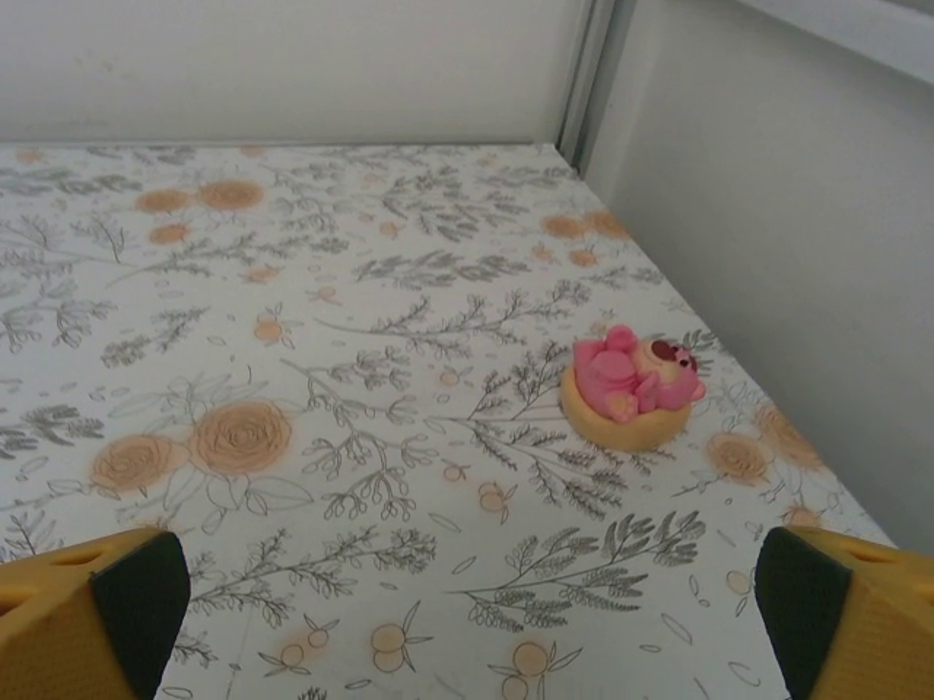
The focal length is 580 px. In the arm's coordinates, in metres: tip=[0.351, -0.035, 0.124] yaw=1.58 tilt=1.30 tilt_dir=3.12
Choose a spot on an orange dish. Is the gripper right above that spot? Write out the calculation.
Orange dish: at (625, 433)
Spot straight below the gripper: below the picture
Offset right in the picture ~ 0.081 m
Offset up in the picture ~ 0.117 m
Picture right, in the arm's axes = (cos(yaw), sin(yaw)) = (cos(1.58), sin(1.58)) = (-0.009, 1.000)
Picture up, in the arm's axes = (-sin(yaw), cos(yaw)) = (-1.000, -0.009)
Move = offset right * picture right + offset up * picture up = 0.081 * (-0.009, 1.000) + 0.117 * (-1.000, -0.009) = (-0.118, 0.080) m
Goal = tip + move = (0.351, -0.035) + (-0.118, 0.080) = (0.233, 0.045) m
Distance to move = sqrt((-0.118)**2 + 0.080**2) = 0.143 m
Lined up (within 0.02 m)? 0.143 >= 0.02, so no
